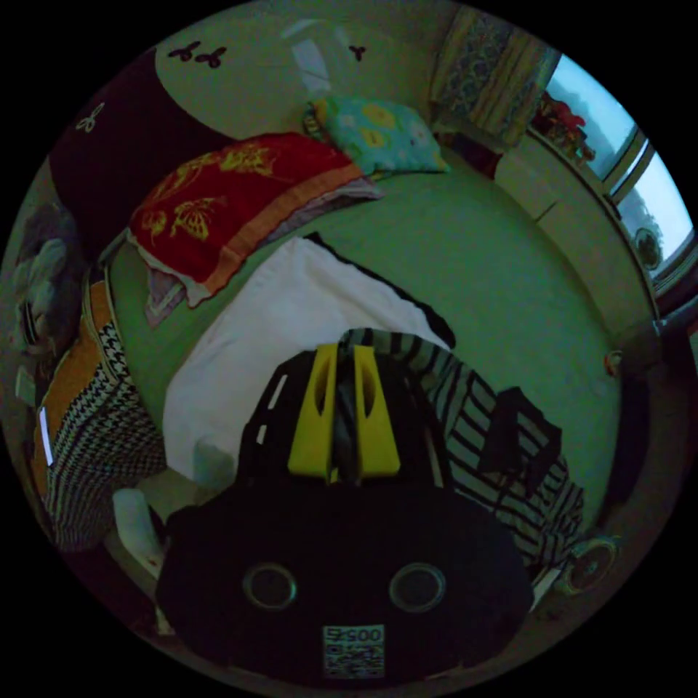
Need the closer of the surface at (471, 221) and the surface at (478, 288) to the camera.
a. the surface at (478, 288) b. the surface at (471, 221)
a
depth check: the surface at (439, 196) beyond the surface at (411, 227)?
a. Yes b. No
a
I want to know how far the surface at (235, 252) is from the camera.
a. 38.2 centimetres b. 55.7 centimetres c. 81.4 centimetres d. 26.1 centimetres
a
